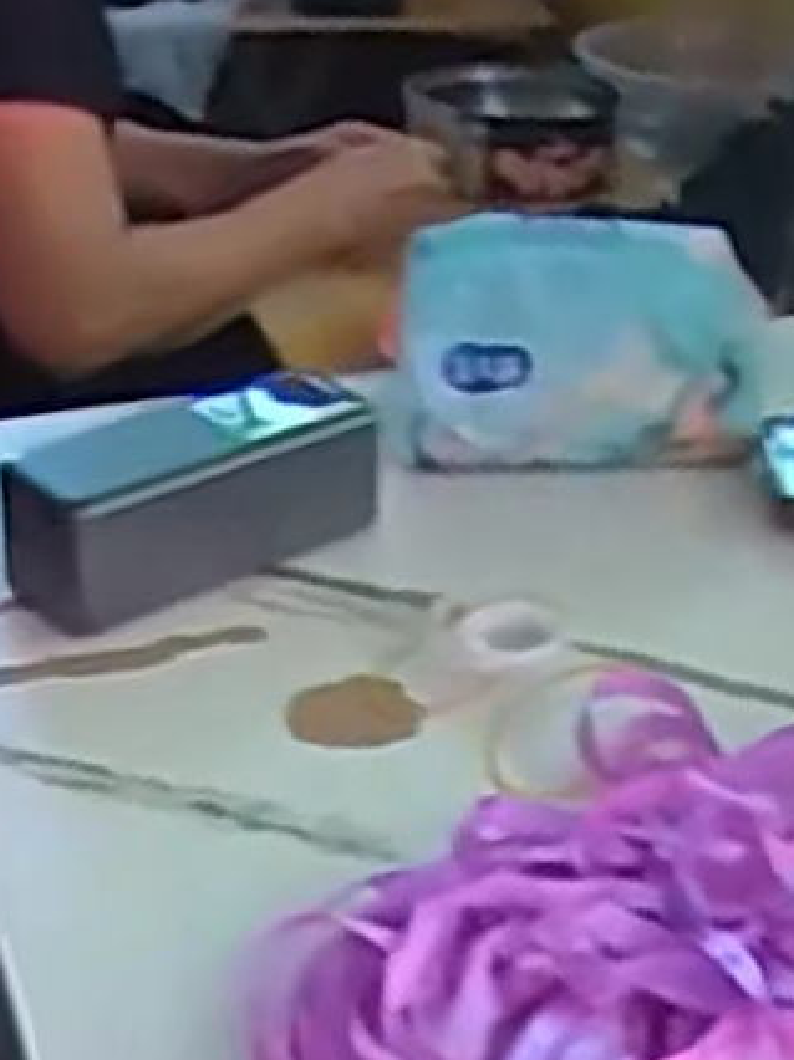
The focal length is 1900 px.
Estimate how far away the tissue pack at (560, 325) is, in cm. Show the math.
Edges: (397, 339), (765, 339)
Physical size ≈ 14.9 cm
Size in the image = 765 − 397 = 368 px
Depth = focal length × physical size ÷ size in the image = 1900 × 14.9 ÷ 368 = 76.9 cm
